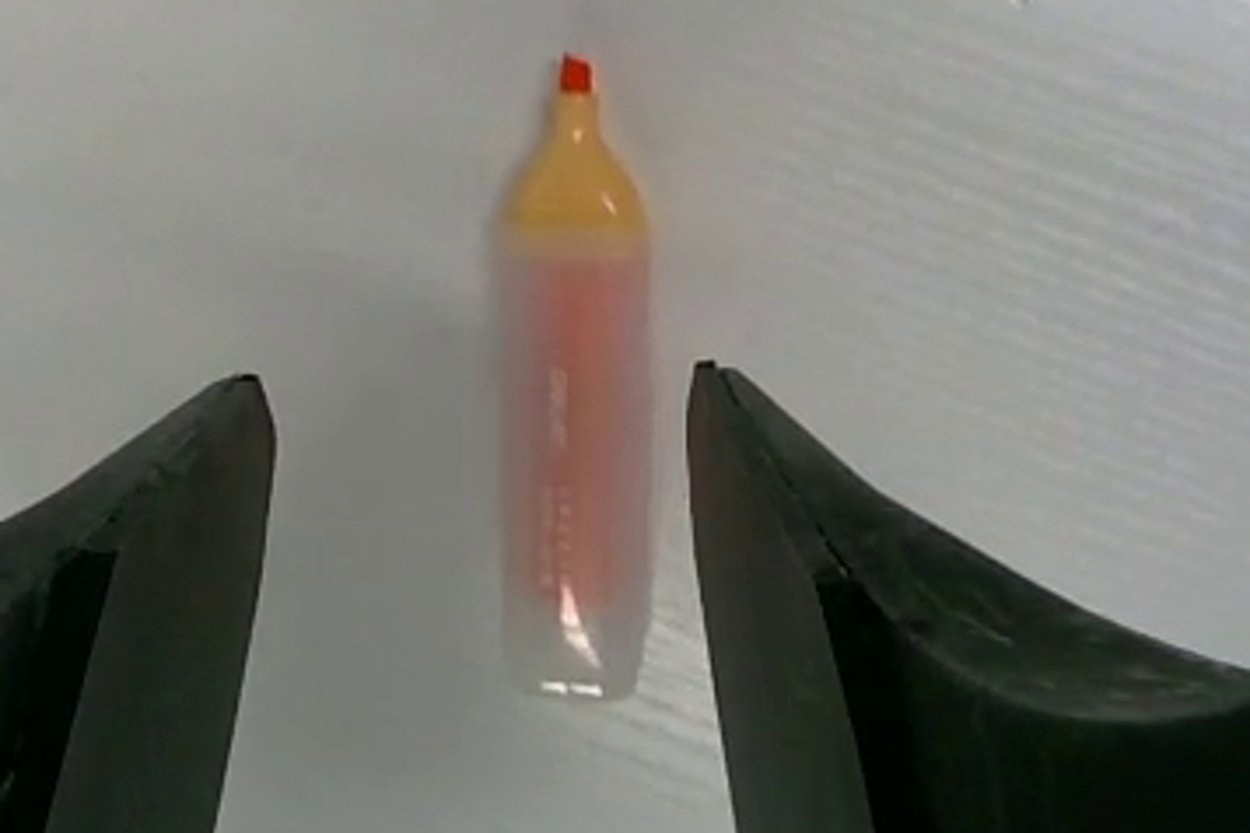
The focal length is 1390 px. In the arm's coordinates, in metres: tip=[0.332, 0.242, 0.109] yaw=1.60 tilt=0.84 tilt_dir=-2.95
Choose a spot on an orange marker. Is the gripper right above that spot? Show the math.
Orange marker: pixel (575, 232)
Spot straight below the gripper: (575, 323)
Offset right in the picture ≈ 0.000 m
Offset up in the picture ≈ 0.015 m
Picture right, in the arm's axes = (cos(yaw), sin(yaw)) = (cos(1.60), sin(1.60)) = (-0.029, 1.000)
Picture up, in the arm's axes = (-sin(yaw), cos(yaw)) = (-1.000, -0.029)
Move = offset right × picture right + offset up × picture up = 0.000 × (-0.029, 1.000) + 0.015 × (-1.000, -0.029) = (-0.015, 0.000) m
New position = tip + move = (0.332, 0.242) + (-0.015, 0.000) = (0.317, 0.242) m
Length of the move = √((-0.015)² + 0.000²) = 0.015 m
Lined up (within 0.02 m)? 0.015 < 0.02, so yes
